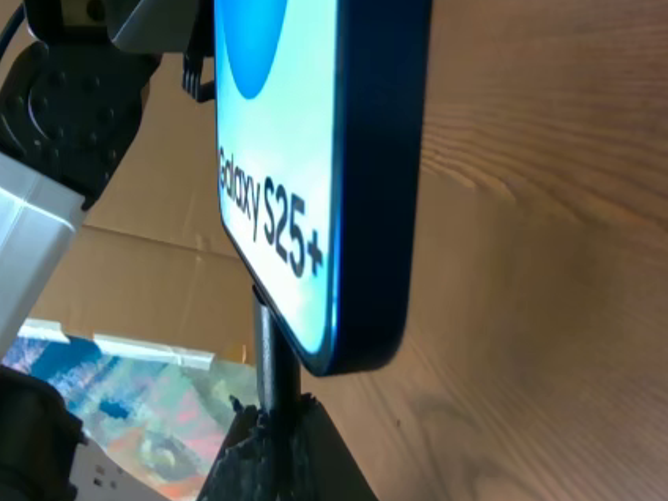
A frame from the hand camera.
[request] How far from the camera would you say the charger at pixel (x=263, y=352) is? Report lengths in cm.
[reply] Close to 8.2cm.
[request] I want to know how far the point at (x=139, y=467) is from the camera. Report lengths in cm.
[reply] Depth: 99.8cm.
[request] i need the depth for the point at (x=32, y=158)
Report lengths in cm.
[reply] It's 21.3cm away.
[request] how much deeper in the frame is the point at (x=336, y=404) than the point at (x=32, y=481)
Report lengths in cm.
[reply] 38.7cm behind.
